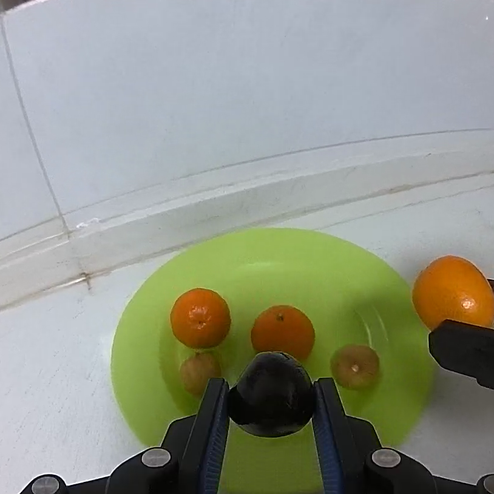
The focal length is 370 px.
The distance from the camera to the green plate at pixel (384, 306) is 26.1 centimeters.
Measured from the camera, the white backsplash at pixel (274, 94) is 28.5 centimeters away.
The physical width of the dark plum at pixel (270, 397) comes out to 2.4 centimeters.
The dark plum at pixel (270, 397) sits 10.2 centimeters from the camera.
